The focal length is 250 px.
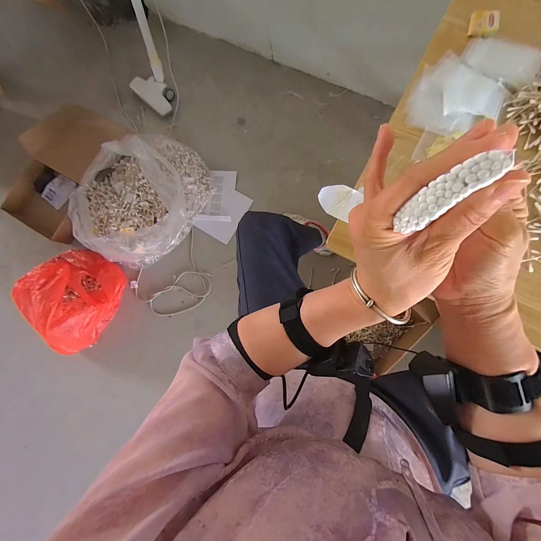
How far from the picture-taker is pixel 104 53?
1.153 metres

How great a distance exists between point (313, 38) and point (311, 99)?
0.618ft

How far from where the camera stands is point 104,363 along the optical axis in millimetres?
1087

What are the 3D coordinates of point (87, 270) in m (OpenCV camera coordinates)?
(-0.753, -0.002, 1.010)

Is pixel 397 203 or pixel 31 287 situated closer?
pixel 397 203

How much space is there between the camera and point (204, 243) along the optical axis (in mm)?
1044

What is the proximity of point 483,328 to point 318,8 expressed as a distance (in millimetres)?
1144

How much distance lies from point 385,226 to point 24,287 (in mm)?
1323

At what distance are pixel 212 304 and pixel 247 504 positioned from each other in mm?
876

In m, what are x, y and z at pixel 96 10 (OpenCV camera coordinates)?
(-0.872, -1.301, 1.229)

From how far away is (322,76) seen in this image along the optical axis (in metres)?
1.020

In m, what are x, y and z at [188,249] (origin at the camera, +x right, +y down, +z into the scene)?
(-0.351, -0.092, 1.056)

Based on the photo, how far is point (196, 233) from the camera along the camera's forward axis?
41.43 inches

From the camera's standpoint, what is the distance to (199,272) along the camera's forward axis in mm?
1041

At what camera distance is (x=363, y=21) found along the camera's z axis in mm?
817

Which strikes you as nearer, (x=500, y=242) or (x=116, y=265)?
(x=500, y=242)

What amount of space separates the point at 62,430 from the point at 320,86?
1831 mm

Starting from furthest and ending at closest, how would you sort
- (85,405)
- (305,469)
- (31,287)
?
1. (85,405)
2. (31,287)
3. (305,469)

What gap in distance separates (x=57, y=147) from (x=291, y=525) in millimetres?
1656

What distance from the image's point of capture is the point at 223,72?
1086 mm

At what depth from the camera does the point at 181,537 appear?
0.145 meters

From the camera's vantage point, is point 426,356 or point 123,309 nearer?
point 426,356

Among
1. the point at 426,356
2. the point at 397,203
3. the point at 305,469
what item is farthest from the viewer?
the point at 426,356
